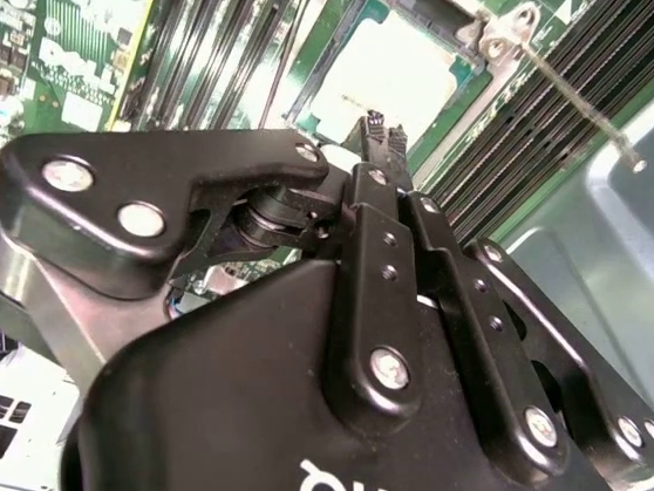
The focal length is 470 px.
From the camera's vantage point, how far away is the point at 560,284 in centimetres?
18.0

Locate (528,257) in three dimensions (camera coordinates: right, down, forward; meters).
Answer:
(0.089, 0.005, 0.202)

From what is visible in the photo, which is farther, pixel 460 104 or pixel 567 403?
pixel 460 104

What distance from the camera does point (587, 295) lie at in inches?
6.56

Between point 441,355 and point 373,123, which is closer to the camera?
point 441,355

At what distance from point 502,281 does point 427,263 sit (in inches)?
0.83

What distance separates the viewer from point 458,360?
0.291 feet

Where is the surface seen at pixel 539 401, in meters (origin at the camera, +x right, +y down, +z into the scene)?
(0.037, 0.027, 0.079)

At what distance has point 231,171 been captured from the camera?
9.8cm

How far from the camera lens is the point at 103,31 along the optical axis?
0.162 metres

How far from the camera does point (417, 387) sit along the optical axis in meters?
0.069

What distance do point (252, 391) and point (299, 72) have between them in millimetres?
134

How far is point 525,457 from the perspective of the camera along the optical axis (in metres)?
0.068

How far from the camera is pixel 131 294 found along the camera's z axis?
7.5 cm

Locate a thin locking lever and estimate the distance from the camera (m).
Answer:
(584, 108), 0.174 m

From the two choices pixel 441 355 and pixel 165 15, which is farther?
pixel 165 15

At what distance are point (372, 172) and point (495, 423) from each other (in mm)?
78

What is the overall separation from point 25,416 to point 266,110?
18.8 centimetres
